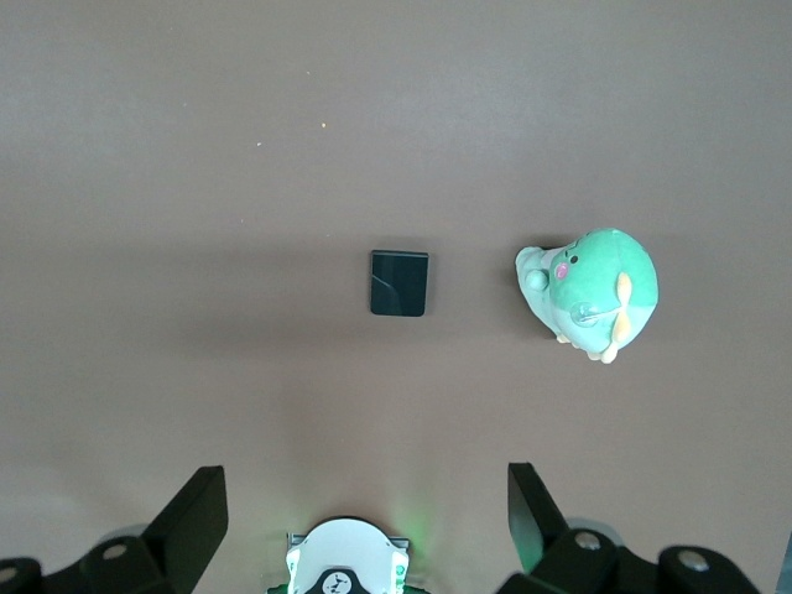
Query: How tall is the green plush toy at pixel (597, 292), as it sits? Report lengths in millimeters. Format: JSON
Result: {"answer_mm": 183}
